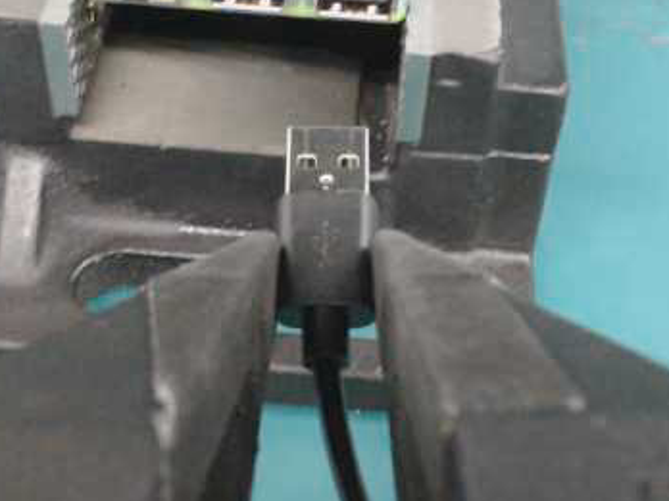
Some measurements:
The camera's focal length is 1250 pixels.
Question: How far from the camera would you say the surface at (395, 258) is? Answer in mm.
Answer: 141 mm.

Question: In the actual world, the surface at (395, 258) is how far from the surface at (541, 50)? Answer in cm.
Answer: 9 cm.

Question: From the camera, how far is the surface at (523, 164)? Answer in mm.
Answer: 225 mm.

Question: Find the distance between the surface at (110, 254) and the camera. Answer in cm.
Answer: 23 cm.

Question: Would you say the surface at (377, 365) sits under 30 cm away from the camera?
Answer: Yes.

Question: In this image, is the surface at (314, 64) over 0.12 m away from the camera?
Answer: Yes.

